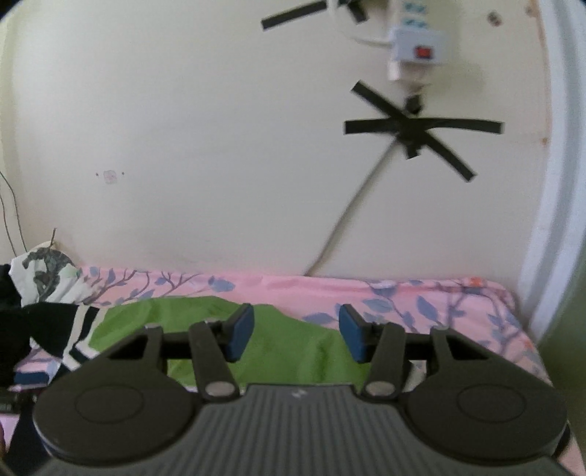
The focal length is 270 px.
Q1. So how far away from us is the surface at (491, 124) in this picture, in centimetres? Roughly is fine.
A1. About 28 centimetres

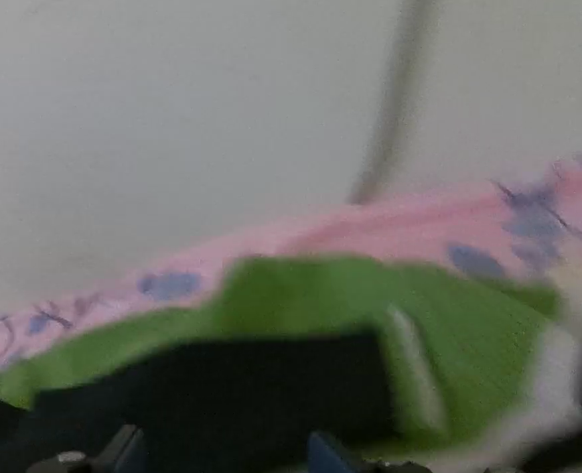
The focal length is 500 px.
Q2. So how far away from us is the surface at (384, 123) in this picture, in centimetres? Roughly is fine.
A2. About 33 centimetres

